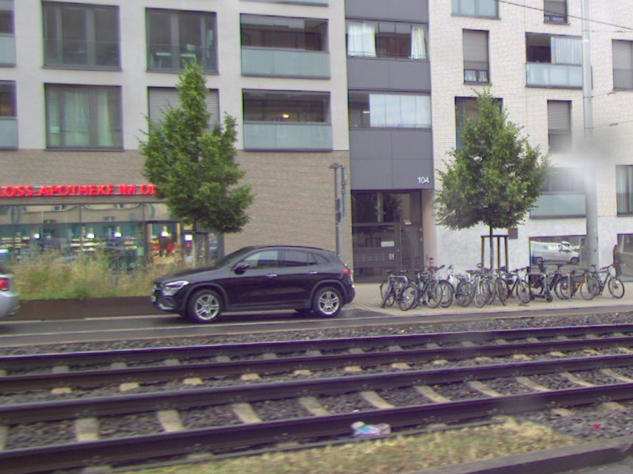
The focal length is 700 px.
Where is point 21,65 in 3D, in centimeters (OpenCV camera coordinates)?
(-1024, -591, 2744)

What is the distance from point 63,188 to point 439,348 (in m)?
21.1

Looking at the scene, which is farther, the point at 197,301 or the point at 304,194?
the point at 304,194

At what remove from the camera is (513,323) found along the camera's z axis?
1183cm

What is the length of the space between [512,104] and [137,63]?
15.3 meters

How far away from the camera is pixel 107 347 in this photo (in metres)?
9.91

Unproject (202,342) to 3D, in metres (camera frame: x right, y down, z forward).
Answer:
(-1.52, 1.40, 10.20)

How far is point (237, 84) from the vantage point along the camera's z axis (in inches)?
1121

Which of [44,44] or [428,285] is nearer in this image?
[428,285]

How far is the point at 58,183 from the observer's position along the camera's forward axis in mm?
27553

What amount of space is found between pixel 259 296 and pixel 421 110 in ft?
54.3

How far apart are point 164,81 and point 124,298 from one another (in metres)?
12.8

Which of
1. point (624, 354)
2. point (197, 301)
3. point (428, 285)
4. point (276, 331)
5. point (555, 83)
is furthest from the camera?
point (555, 83)

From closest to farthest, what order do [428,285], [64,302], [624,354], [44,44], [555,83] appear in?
1. [624,354]
2. [64,302]
3. [428,285]
4. [44,44]
5. [555,83]

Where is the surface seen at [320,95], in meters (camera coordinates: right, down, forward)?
(0.25, -5.79, 30.32)

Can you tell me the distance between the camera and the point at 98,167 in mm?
27815

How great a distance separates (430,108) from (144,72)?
37.0ft

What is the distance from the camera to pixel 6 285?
1448cm

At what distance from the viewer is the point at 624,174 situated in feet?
103

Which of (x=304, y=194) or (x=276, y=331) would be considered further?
(x=304, y=194)

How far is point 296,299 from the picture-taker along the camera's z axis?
16.2 metres

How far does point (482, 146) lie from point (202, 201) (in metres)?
9.49

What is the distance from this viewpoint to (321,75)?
28977 millimetres
